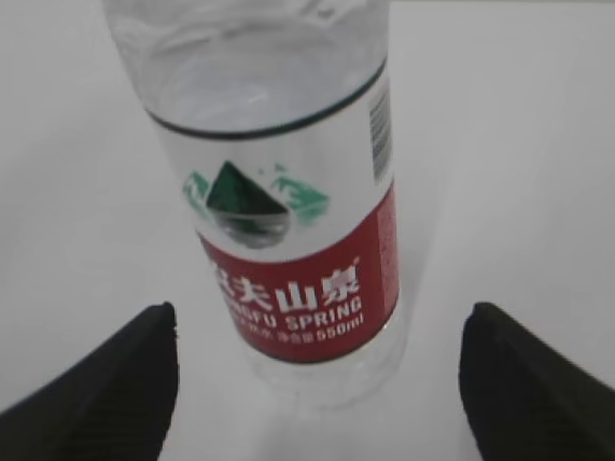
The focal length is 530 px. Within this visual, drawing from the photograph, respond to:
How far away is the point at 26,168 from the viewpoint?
13.65 inches

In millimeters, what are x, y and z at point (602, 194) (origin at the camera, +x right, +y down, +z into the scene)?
(143, -17, 254)

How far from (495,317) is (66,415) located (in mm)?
78

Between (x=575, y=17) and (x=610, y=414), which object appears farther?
(x=575, y=17)

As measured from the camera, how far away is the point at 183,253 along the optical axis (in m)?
0.271

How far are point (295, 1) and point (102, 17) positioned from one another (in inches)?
18.47

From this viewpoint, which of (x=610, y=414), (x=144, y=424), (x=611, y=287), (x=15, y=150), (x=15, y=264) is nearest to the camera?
(x=610, y=414)

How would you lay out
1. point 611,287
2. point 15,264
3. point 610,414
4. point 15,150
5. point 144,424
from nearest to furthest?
1. point 610,414
2. point 144,424
3. point 611,287
4. point 15,264
5. point 15,150

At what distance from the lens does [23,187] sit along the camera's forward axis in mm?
332

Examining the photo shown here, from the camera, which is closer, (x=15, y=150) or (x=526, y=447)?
(x=526, y=447)

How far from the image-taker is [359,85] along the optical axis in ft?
0.388

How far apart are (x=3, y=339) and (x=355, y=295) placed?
0.591 ft

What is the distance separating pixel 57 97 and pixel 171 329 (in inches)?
13.92

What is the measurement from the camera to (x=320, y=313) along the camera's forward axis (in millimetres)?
160

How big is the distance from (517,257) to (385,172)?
0.391 ft

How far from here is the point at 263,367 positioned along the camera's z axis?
19.4 cm

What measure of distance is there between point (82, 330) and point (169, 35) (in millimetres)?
178

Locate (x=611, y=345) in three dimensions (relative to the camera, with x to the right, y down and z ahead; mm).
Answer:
(115, 43, 200)

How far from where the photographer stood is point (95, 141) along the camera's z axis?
1.170ft

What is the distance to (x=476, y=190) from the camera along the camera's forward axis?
10.64 inches

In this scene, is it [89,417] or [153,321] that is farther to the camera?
[153,321]

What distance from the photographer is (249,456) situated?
0.194m

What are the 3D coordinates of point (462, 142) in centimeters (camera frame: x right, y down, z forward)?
(8.8, -5.0, 29.8)
